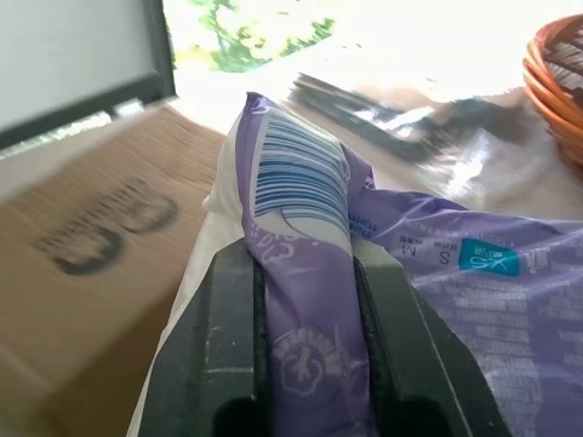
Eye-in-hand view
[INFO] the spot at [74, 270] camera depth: 24 cm.
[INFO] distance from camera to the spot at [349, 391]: 6 cm.
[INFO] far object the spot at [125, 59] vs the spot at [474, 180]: The spot at [125, 59].
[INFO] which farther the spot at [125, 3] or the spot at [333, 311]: The spot at [125, 3].
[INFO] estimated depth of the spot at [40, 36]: 54 cm.
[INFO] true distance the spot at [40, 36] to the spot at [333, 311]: 60 cm.
